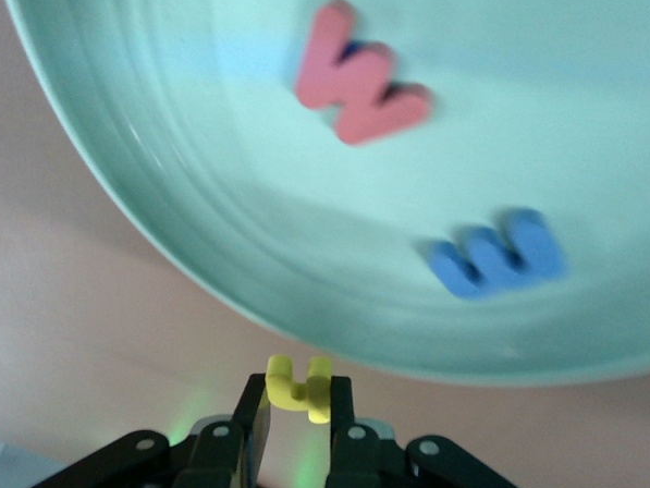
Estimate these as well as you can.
> Tell me if pixel <3, 125> is farther away than pixel <371, 470>.
A: No
B: Yes
B
> Checking: how far is pixel <441, 317> from pixel <371, 470>?
A: 29.1 cm
B: 11.4 cm
C: 18.2 cm
D: 7.2 cm
D
> Determine whether pixel <95, 472> or pixel <490, 171> is closer to the camera.
A: pixel <490, 171>
B: pixel <95, 472>
B
> Give me the range from the camera to pixel <511, 129>.
A: 5.4 cm
B: 10.9 cm
C: 22.1 cm
B
> I need to know if pixel <441, 317> is closer than 10 cm to the camera.
A: No
B: Yes
A
> Where along the depth axis is pixel <53, 220>, counting from the camera?
A: 19.9 cm
B: 9.4 cm
C: 42.4 cm
A
